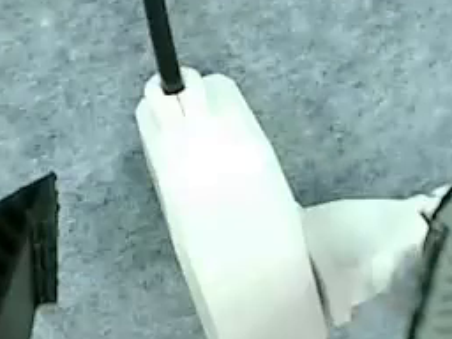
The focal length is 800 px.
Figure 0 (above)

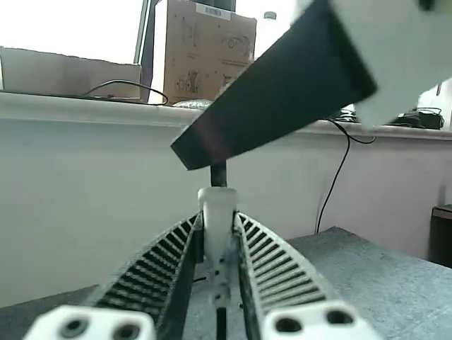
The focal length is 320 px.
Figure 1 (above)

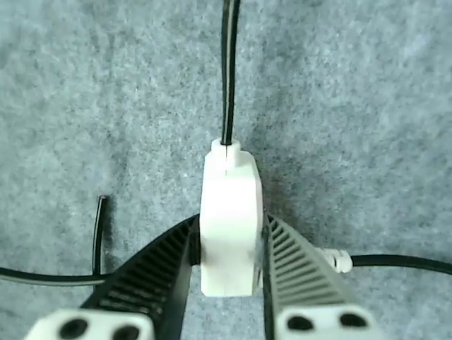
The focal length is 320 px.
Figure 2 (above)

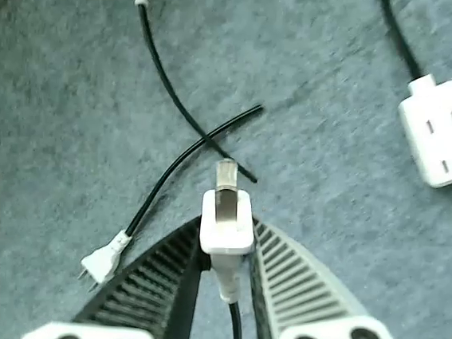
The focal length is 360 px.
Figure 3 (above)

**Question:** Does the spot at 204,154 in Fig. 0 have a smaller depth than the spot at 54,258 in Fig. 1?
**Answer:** Yes.

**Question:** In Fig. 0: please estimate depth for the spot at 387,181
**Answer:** 0.167 m.

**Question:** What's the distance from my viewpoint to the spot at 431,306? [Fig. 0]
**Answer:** 0.106 m.

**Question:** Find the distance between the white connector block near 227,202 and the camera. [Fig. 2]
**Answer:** 0.110 m.

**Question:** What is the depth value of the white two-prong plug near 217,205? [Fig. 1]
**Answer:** 0.130 m.

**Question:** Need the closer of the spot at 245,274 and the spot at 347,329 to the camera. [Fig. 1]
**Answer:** The spot at 347,329.

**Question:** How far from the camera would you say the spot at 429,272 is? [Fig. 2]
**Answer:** 0.138 m.

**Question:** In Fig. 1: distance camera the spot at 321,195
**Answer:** 0.741 m.

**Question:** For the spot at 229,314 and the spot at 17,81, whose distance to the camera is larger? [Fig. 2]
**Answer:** The spot at 229,314.

